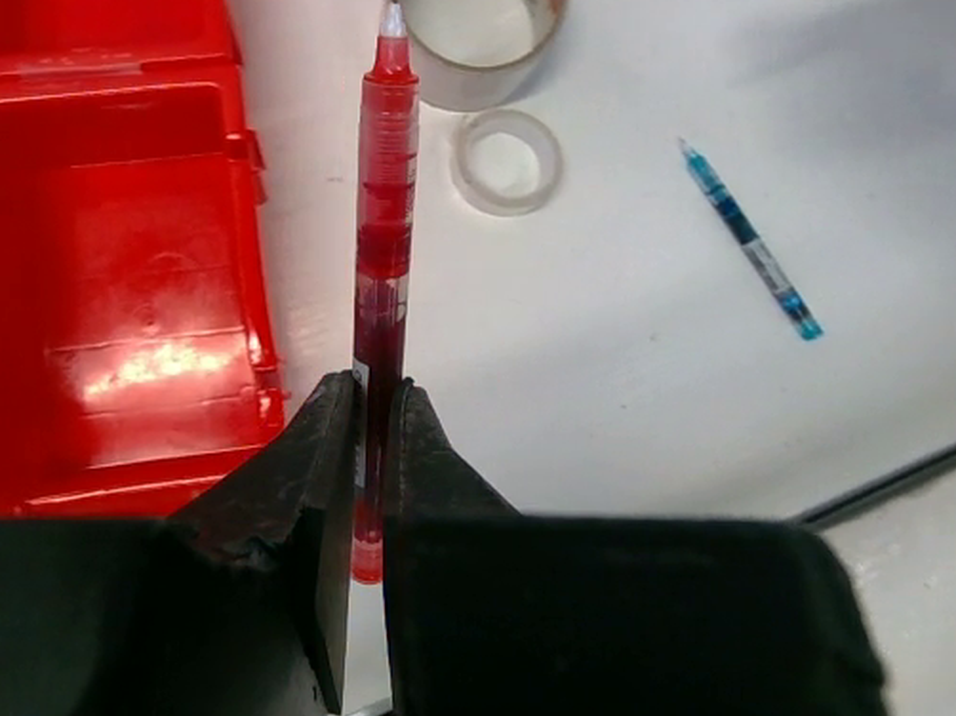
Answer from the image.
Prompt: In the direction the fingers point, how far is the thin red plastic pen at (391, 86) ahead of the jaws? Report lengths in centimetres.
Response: 1.6 cm

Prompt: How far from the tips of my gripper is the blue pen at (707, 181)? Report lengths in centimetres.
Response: 29.7 cm

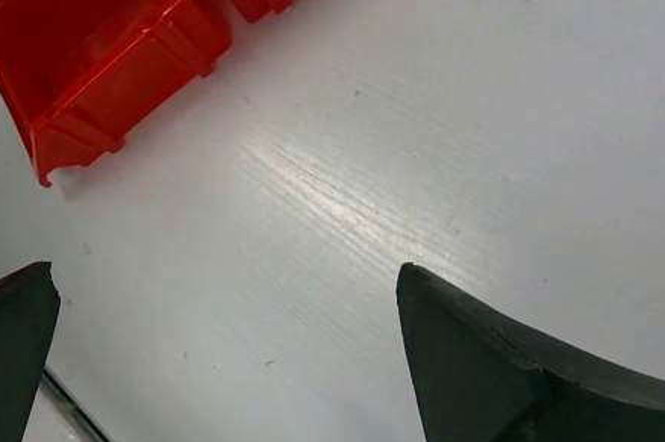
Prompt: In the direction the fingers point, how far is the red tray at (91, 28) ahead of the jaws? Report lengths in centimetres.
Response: 32.6 cm

